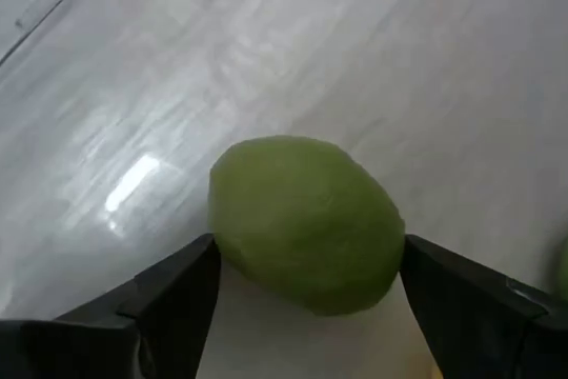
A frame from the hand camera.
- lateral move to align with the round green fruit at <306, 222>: Left: 3 mm.
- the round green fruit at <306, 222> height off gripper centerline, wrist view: Up: 21 mm.
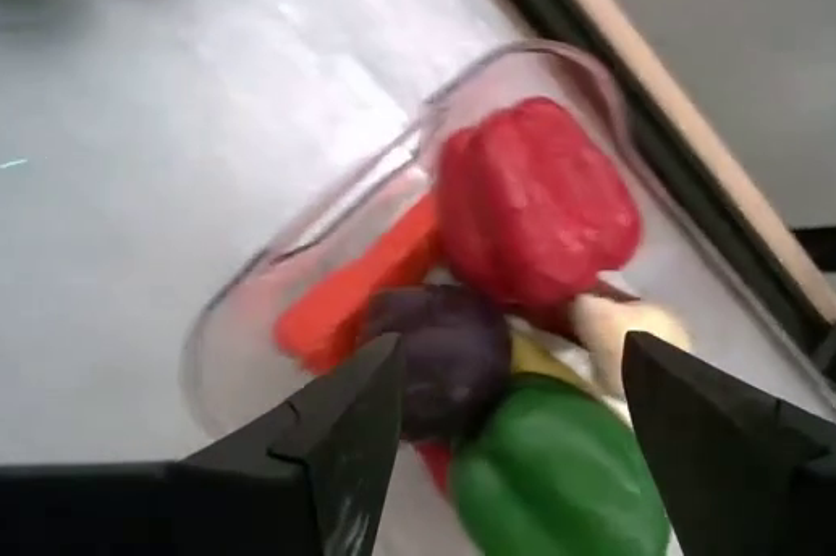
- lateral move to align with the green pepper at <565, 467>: Right: 24 mm.
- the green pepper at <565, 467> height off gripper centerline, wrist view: Down: 73 mm.
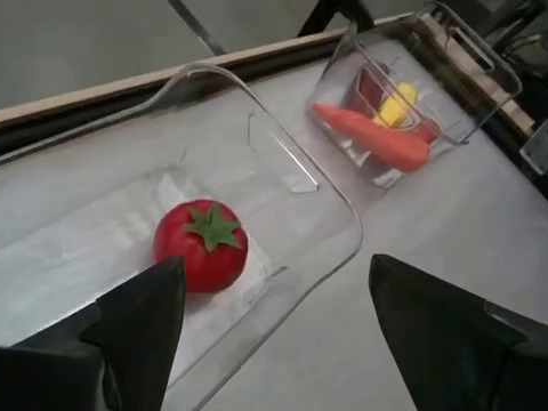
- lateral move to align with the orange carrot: Right: 142 mm.
